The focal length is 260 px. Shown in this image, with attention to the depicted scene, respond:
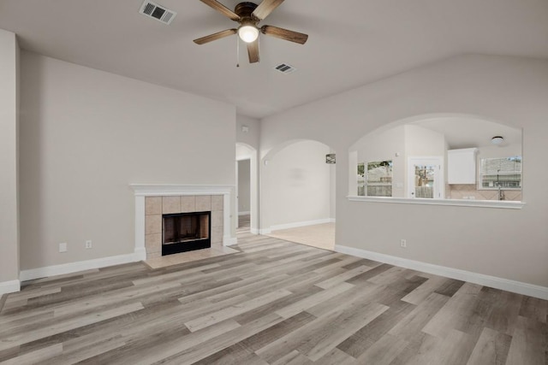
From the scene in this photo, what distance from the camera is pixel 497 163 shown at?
712 centimetres

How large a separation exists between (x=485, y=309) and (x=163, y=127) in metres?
5.30

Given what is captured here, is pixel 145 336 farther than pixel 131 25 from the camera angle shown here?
No

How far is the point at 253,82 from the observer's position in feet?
14.9

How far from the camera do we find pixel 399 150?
7.12m

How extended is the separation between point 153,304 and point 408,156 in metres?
6.83

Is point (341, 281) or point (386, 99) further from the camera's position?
point (386, 99)

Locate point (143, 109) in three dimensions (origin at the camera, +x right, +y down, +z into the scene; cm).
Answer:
(-230, -128, 452)

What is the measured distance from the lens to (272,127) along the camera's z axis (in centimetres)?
657

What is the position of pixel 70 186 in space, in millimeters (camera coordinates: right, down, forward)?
(-3030, 64, 3824)

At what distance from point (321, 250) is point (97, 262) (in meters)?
3.87

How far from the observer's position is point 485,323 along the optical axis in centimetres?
246

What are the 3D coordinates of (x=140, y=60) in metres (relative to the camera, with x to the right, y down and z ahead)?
(-1.94, -1.78, 3.73)

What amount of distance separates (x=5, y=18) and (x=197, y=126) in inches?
112

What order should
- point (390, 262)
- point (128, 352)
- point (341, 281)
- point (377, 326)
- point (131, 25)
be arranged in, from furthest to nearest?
point (390, 262) → point (341, 281) → point (131, 25) → point (377, 326) → point (128, 352)

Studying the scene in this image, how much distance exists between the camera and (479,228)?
3.39 metres

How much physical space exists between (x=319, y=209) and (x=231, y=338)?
7.06 m

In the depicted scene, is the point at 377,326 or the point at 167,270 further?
the point at 167,270

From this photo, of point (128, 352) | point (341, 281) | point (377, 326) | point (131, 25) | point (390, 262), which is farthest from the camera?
point (390, 262)

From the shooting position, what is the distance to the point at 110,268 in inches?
157

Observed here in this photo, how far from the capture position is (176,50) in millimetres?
3471

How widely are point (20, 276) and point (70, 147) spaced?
6.14ft

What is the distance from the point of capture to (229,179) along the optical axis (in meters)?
5.75
